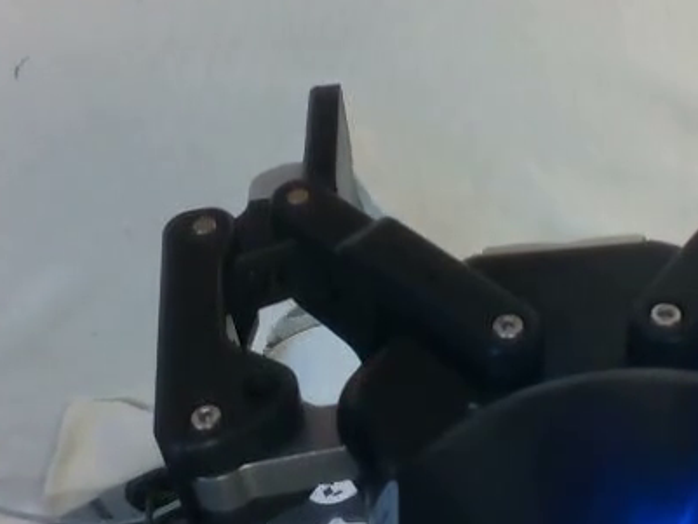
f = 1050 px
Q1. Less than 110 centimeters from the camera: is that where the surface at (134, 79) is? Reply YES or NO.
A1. YES

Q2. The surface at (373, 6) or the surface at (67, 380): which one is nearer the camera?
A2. the surface at (373, 6)

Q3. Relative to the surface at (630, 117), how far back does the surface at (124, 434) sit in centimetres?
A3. 18.3 centimeters

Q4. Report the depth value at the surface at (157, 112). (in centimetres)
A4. 59.7 centimeters

